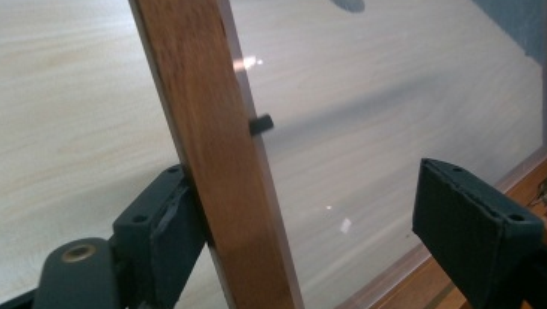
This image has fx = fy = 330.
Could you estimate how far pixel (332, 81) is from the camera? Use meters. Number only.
0.277
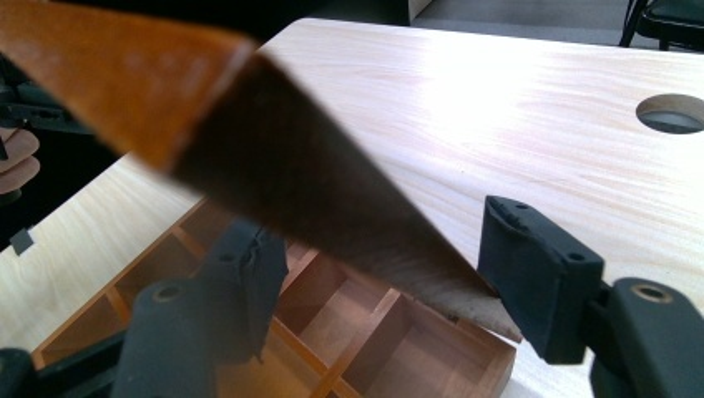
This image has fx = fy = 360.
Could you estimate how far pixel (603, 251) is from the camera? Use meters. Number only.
0.239
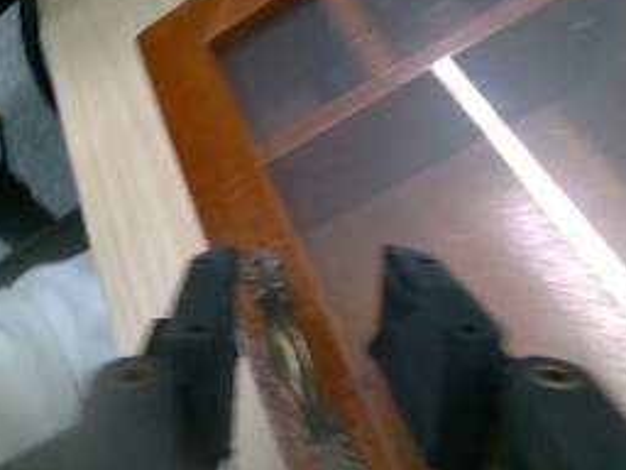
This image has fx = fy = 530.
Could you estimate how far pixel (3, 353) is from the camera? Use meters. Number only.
0.284
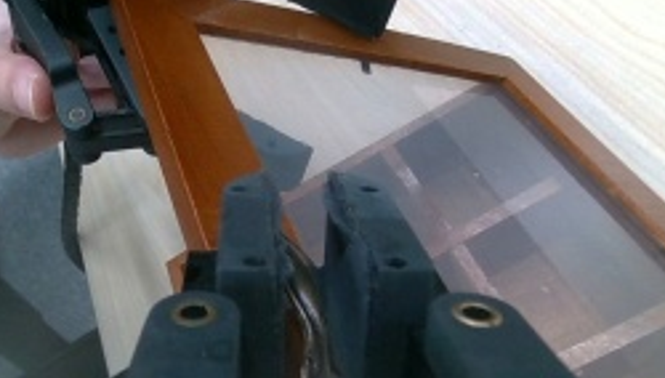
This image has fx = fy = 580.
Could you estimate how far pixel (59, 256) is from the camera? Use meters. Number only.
1.369
